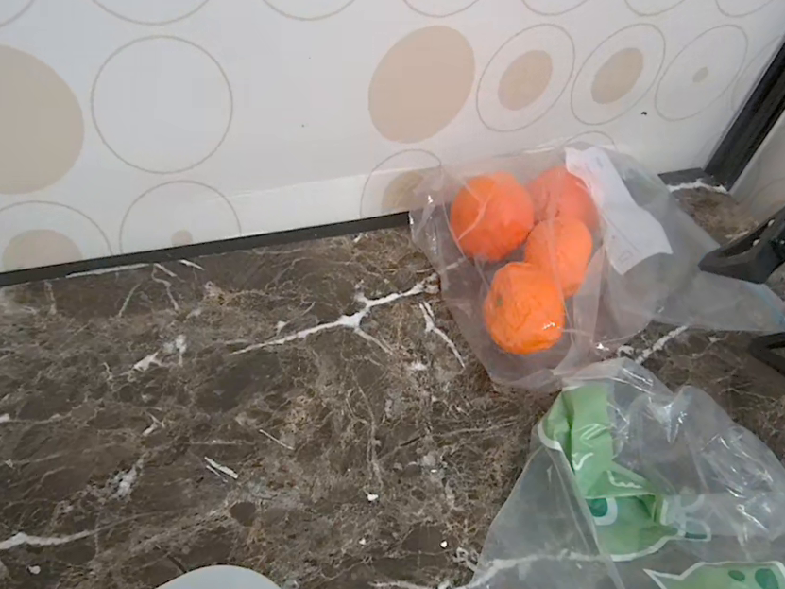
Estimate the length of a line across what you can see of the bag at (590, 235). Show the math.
Actual size ≈ 17.3 cm
Edges: (568, 146), (618, 343)
Size in the image = √((618 − 568)² + (343 − 146)²) = 203 px
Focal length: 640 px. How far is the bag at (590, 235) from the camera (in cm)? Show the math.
Distance from the camera = focal length × actual size / size in the image = 640 × 17.3 / 203 = 54.5 cm
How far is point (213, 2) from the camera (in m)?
0.446
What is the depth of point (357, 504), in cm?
43.1
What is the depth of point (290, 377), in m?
0.482
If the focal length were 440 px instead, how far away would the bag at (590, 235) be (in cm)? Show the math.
Distance from the camera = focal length × actual size / size in the image = 440 × 17.3 / 203 = 37.5 cm
